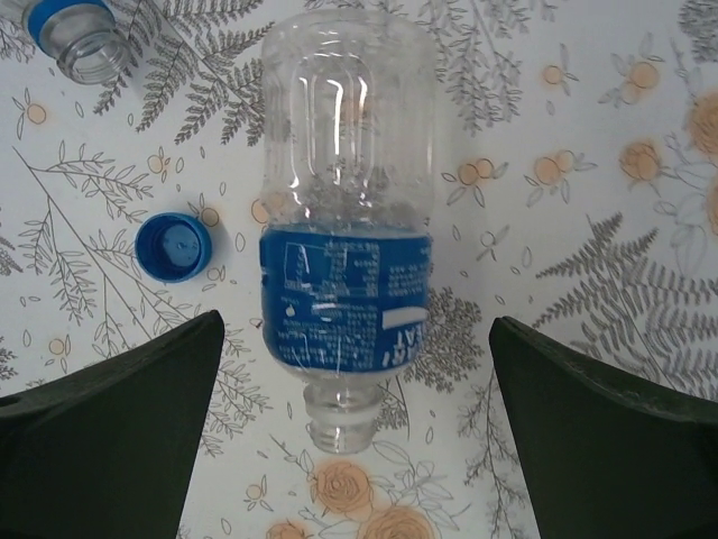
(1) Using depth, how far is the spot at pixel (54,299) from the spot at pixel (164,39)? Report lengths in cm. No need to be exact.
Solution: 13 centimetres
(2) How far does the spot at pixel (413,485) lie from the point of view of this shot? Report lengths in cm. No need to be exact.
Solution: 22 centimetres
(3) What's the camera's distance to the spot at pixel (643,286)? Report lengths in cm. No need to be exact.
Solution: 21 centimetres
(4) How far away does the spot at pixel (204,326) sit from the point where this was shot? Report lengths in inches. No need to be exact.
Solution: 5 inches
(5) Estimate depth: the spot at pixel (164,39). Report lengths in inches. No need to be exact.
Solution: 8 inches
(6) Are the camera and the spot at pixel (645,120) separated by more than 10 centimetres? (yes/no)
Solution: yes
